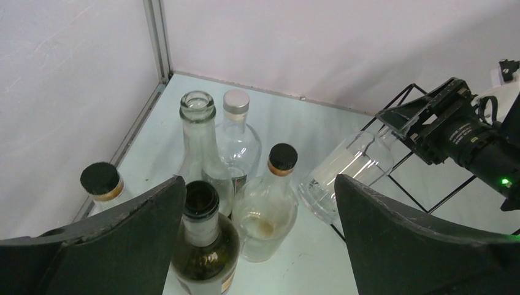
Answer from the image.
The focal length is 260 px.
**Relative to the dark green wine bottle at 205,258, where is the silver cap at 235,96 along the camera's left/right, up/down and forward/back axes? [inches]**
right by 0.8, up by 6.5, forward by 3.6

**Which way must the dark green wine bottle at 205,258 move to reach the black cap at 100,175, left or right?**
left

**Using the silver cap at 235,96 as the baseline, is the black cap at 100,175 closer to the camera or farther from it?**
closer

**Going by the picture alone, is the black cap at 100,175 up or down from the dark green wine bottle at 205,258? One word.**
up

